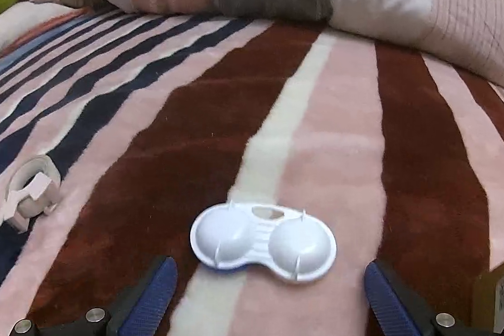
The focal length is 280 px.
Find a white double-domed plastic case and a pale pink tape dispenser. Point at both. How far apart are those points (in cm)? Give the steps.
White double-domed plastic case: at (264, 242), depth: about 11.5 cm
Pale pink tape dispenser: at (33, 190), depth: about 11.9 cm
Gap across the image: about 13.5 cm
Depth gap = 11.9 - 11.5 = 0.4 cm
Distance = sqrt(gap across the image^2 + depth gap^2) = sqrt(13.5^2 + 0.4^2) = 13.5 cm
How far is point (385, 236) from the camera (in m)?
0.13
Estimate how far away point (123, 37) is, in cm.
32.9
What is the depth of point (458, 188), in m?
0.15
